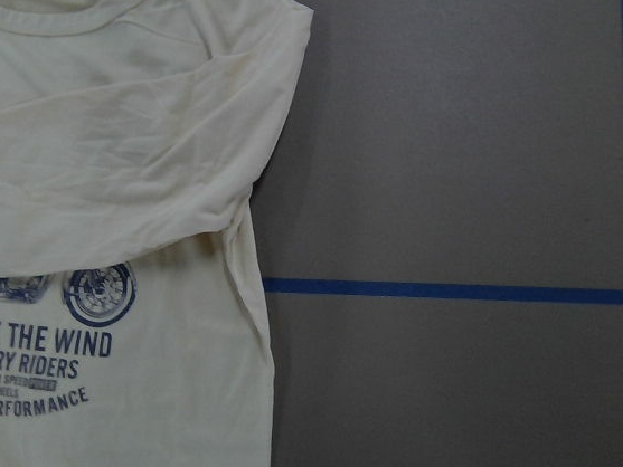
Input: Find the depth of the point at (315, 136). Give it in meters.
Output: 0.370
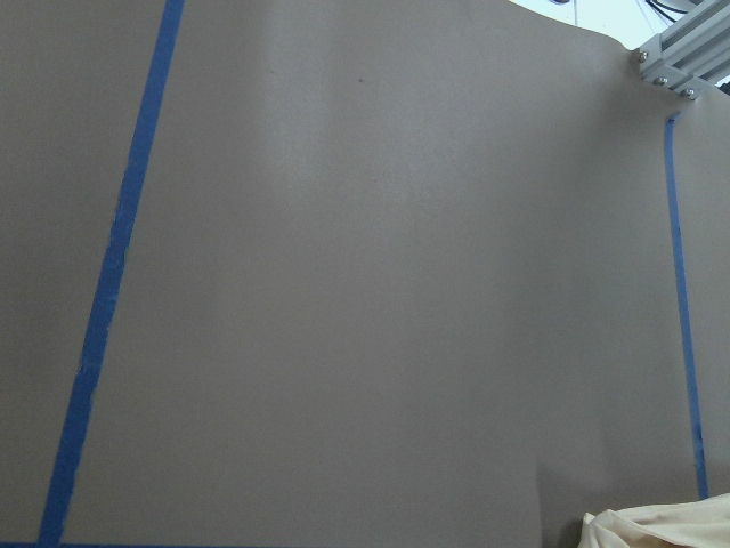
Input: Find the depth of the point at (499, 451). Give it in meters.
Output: 0.316
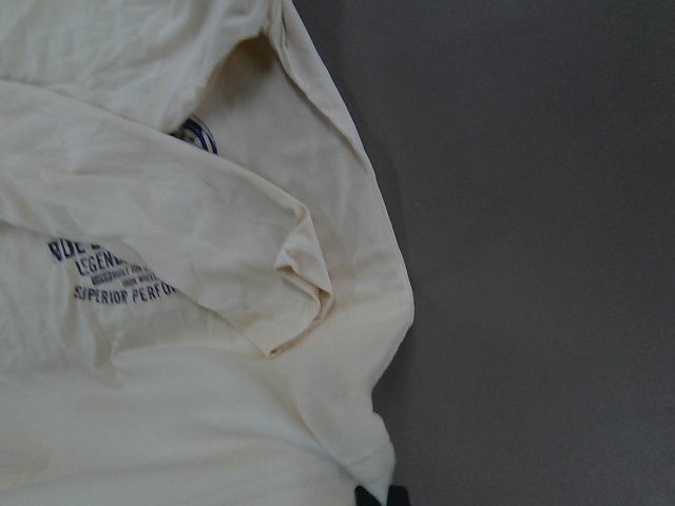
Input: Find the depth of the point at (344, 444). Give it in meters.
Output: 0.202
